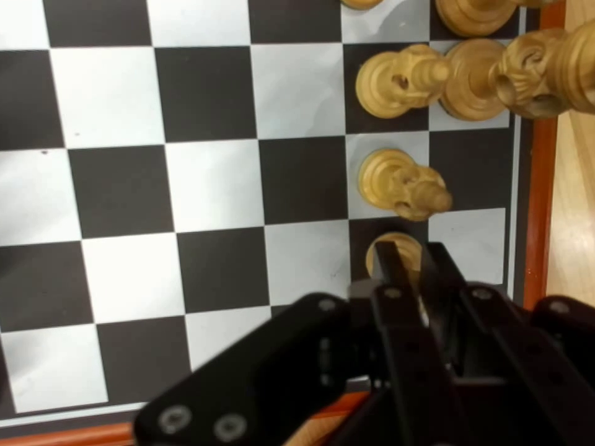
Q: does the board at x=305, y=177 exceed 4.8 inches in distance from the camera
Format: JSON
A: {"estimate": true}
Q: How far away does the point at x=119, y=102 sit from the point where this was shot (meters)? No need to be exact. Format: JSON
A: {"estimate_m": 0.20}
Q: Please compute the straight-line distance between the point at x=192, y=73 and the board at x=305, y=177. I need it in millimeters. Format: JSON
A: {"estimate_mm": 66}
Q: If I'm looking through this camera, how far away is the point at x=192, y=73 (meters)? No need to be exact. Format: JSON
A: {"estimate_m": 0.20}
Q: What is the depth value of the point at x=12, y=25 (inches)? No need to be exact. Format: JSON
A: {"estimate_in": 7}
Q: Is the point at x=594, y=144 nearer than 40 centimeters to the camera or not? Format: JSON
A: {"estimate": true}
